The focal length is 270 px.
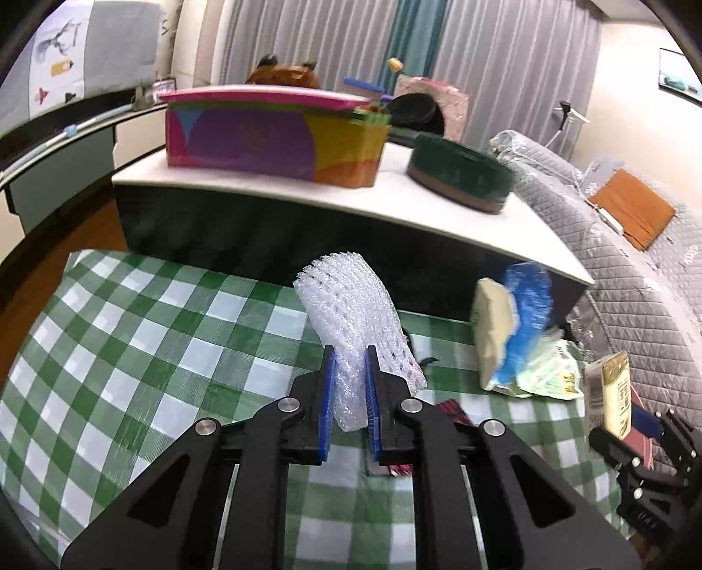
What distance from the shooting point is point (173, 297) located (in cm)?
22.6

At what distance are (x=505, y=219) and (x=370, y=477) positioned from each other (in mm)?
312

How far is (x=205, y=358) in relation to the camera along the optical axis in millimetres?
191

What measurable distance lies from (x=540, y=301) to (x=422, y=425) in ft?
0.72

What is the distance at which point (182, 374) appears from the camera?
17.5cm

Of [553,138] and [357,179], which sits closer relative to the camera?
[357,179]

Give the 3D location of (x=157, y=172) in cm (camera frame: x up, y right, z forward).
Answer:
(12.0, -20.6, 21.4)

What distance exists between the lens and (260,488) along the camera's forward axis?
4.4cm

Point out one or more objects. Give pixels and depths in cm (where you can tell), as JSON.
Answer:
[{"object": "white foam net", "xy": [358, 316]}, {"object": "checked tablecloth", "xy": [132, 351], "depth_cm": 17.2}]

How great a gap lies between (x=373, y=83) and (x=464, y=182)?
1.80m

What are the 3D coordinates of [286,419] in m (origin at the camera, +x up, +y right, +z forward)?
(-0.038, -0.019, 0.069)

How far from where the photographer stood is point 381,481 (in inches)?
5.88

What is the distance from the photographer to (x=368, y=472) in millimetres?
154

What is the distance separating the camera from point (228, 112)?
0.19 m

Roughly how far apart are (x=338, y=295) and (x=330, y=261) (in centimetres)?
2.1

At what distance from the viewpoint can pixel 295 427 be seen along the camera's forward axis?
0.07 meters

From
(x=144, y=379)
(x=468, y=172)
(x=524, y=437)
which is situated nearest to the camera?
(x=144, y=379)

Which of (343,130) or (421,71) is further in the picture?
(421,71)
